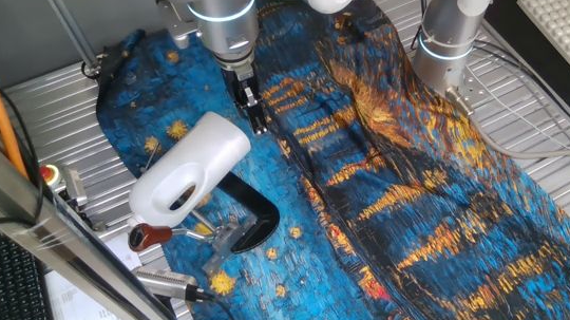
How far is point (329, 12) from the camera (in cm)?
68.8
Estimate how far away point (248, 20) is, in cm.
74.0
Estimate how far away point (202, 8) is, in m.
0.694
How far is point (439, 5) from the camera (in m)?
1.013
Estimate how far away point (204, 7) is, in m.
0.690
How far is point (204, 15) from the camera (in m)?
0.704
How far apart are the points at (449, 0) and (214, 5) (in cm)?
51.2
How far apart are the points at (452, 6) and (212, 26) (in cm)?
50.9
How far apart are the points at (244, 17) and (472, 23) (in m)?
0.530
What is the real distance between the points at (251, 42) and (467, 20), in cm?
48.3
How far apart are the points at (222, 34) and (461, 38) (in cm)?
55.8
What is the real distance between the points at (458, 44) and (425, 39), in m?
0.075
